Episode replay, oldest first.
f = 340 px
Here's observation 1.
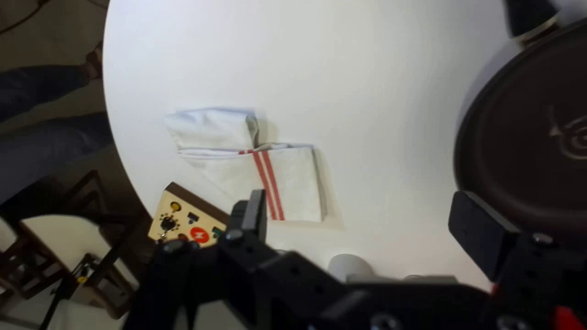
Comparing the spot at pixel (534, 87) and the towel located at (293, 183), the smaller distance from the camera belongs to the spot at pixel (534, 87).
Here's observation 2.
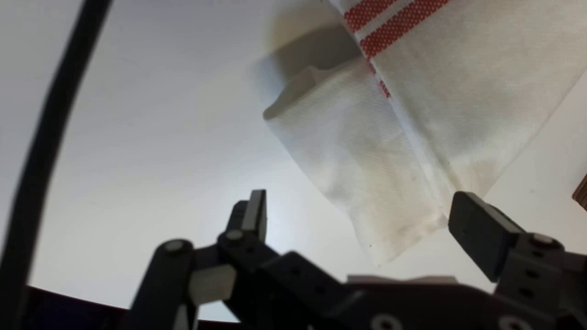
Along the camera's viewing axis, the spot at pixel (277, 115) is 19 centimetres out.
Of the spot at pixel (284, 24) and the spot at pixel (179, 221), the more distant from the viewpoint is the spot at pixel (179, 221).
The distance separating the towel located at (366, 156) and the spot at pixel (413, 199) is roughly 6 centimetres.
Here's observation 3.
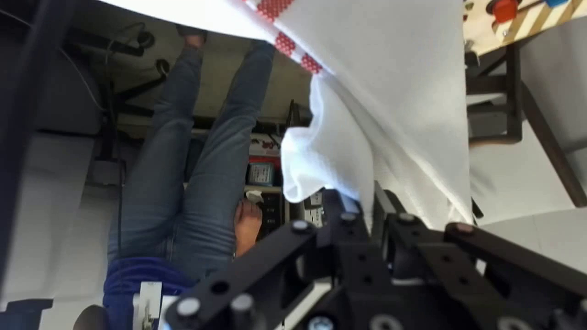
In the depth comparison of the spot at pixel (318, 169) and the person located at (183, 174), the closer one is the spot at pixel (318, 169).
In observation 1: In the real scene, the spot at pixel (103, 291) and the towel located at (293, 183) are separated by 134 centimetres, point to point.
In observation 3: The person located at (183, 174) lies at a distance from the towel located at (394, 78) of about 103 centimetres.
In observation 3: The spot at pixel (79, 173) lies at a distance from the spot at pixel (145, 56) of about 62 centimetres.
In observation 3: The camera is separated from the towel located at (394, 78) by 16 centimetres.
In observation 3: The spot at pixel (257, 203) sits 214 centimetres from the camera.
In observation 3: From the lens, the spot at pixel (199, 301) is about 9 centimetres away.
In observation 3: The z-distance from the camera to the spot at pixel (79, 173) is 119 centimetres.
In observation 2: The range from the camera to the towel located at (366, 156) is 21 centimetres.
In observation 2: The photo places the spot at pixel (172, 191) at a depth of 26 centimetres.
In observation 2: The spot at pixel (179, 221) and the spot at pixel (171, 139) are 8 centimetres apart.
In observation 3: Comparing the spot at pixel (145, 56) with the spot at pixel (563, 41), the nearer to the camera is the spot at pixel (563, 41).
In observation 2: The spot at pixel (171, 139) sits 23 centimetres from the camera.
